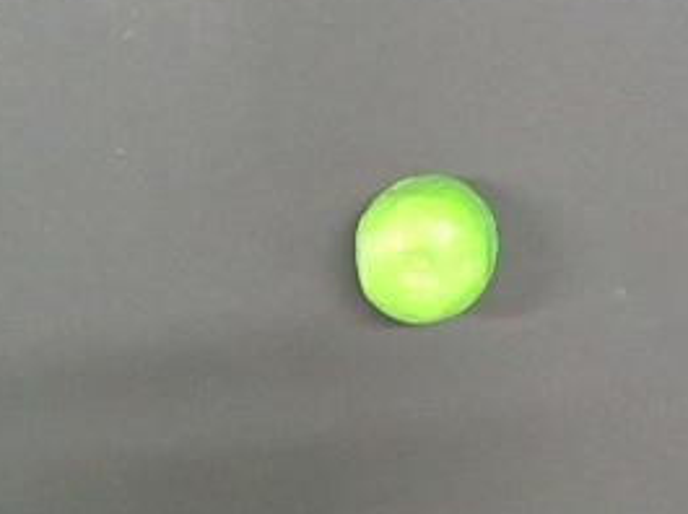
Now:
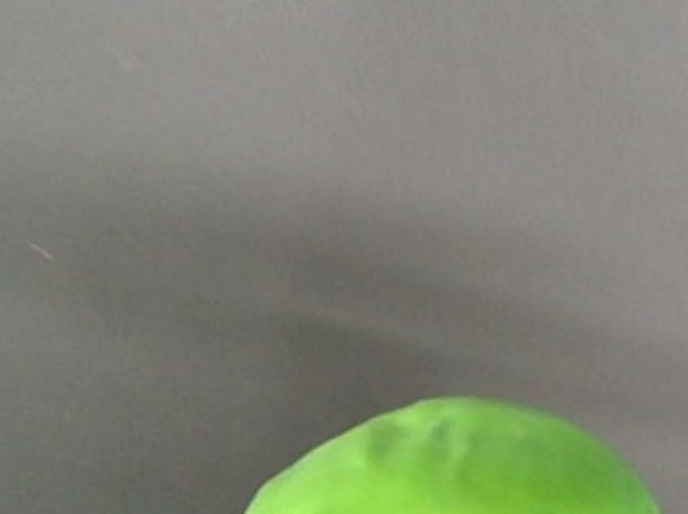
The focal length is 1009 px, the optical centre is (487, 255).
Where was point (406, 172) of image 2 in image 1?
[286, 42]
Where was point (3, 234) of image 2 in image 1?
[98, 149]
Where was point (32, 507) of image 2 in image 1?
[161, 287]
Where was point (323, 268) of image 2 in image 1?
[263, 104]
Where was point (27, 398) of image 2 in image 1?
[139, 230]
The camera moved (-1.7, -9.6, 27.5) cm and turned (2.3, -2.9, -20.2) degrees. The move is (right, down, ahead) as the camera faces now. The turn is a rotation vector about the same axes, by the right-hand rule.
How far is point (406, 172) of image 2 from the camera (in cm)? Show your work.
Same point in image 1: (286, 42)
Lens distortion: small
Corrected for the turn = (286, 42) rotated by (-2.3, 2.9, 20.2) degrees = (416, 38)
Parallax in y = 38 - 172 = -134 px
Pixels from centre = 38 - 255 = -217 px
Depth = (focal length * move down - pixels from centre * move ahead) / parallax = (1009 * (-9.6) - (-217) * 27.5) / (-134) = (-9686.4 - (-5967.5)) / (-134) = -3718.9 / (-134) = 27.8 cm
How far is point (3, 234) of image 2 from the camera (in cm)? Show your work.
Same point in image 1: (98, 149)
Lens distortion: small
Corrected for the turn = (98, 149) rotated by (-2.3, 2.9, 20.2) degrees = (208, 74)
Parallax in x = 208 - 3 = 205 px
Pixels from centre = 208 - 487 = -279 px
Depth = (focal length * move right - pixels from centre * move ahead) / parallax = (1009 * (-1.7) - (-279) * 27.5) / 205 = (-1715.3 - (-7672.5)) / 205 = 5957.2 / 205 = 29.1 cm
